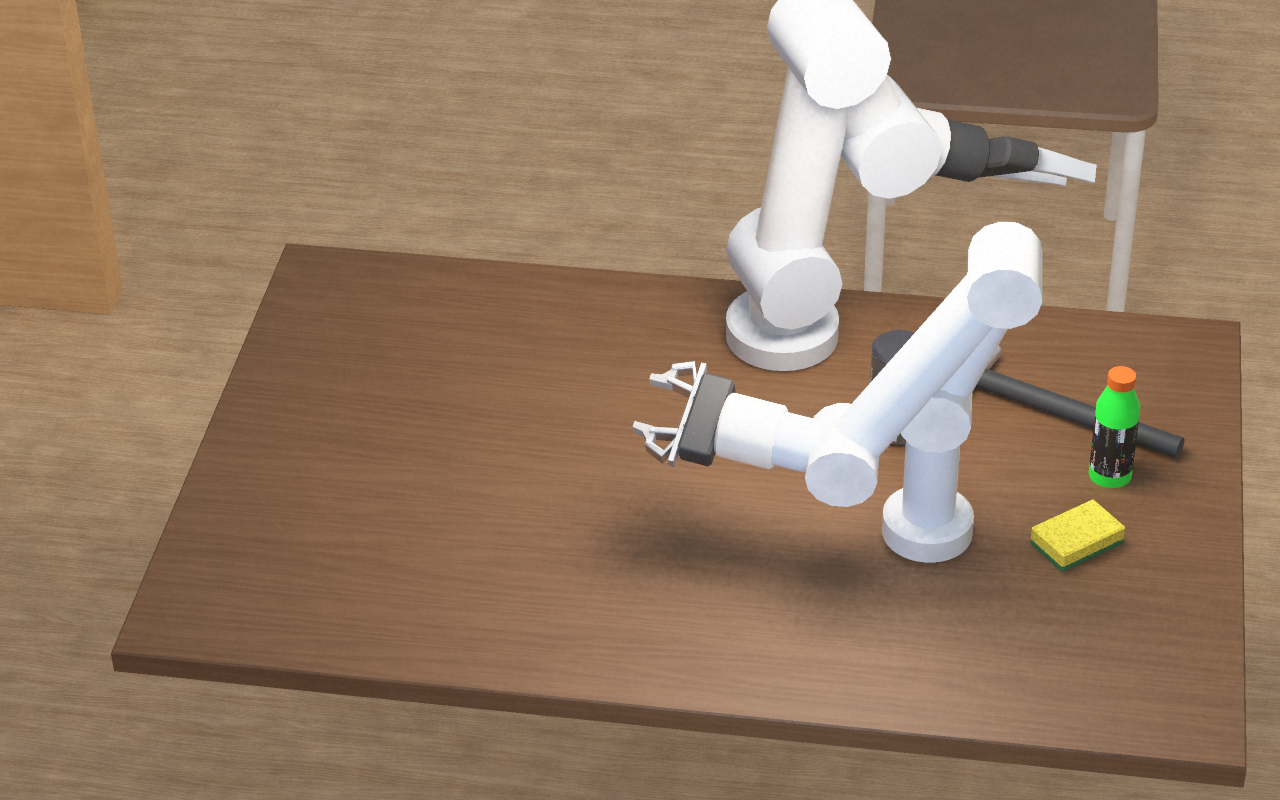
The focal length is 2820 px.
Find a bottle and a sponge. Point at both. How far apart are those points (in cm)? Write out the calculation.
Bottle: at (1115, 430), depth: about 309.4 cm
Sponge: at (1077, 535), depth: about 304.9 cm
Difference in the image plane: about 12.3 cm
Depth difference = 309.4 - 304.9 = 4.5 cm
Distance = sqrt(difference in the image plane^2 + depth difference^2) = sqrt(12.3^2 + 4.5^2) = 13.1 cm
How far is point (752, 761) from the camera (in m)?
3.804
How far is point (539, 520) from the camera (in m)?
3.117
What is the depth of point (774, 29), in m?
3.131
